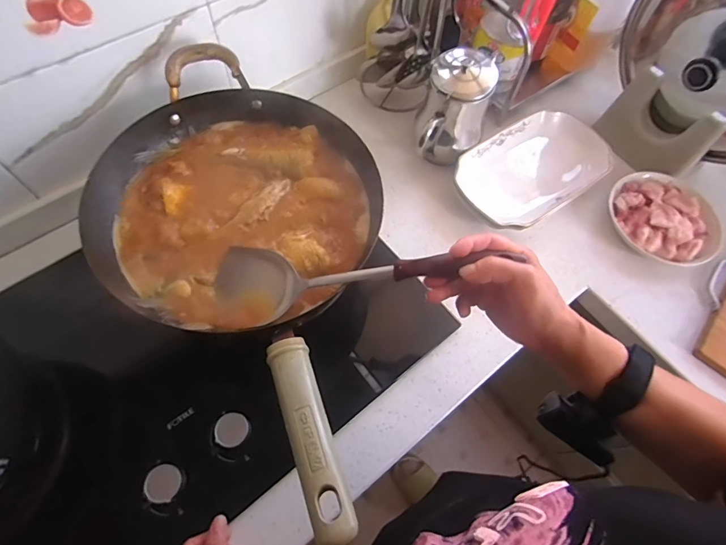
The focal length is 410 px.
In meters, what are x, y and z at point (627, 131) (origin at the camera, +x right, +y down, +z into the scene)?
(0.477, -0.254, 0.745)

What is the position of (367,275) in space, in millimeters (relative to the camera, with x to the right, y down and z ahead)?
(5, 3, 433)

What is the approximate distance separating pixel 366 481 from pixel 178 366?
0.385 meters

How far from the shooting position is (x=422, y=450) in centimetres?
123.6

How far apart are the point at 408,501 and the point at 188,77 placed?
1145 millimetres

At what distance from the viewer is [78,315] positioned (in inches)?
24.71

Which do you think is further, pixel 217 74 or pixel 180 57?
pixel 217 74

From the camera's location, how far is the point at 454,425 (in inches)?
50.24

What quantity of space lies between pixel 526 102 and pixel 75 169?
774 millimetres

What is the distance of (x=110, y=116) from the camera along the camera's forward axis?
570 mm

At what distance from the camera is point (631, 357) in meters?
0.364

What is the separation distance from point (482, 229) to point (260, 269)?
1.176 ft

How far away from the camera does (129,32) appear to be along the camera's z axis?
518 mm

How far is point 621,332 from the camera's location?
2.040 ft

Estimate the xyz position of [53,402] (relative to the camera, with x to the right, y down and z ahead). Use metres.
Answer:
(-0.385, 0.162, 0.514)

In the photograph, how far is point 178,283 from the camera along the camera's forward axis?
47.5 centimetres

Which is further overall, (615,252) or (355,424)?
(615,252)

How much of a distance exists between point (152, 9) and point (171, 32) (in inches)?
1.43

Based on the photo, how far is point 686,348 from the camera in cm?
59.5

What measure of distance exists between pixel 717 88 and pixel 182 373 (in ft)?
3.371

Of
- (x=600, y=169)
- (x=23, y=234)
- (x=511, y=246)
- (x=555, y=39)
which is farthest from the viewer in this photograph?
(x=555, y=39)

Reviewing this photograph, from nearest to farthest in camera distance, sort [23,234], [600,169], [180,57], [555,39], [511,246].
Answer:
1. [511,246]
2. [180,57]
3. [23,234]
4. [600,169]
5. [555,39]

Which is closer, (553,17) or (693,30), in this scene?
(693,30)
